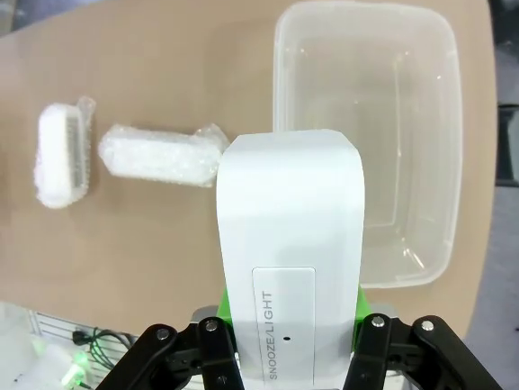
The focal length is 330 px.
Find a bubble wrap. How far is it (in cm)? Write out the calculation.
Location: (153, 155)
Opposite edges: (163, 131), (163, 181)
Apparent size = 181 − 131 = 50 px
Real size ≈ 6.3 cm
Depth = focal length × real size ÷ apparent size = 330 × 6.3 ÷ 50 = 41.6 cm
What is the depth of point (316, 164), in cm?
9.1
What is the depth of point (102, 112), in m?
0.454
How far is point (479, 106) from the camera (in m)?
0.423
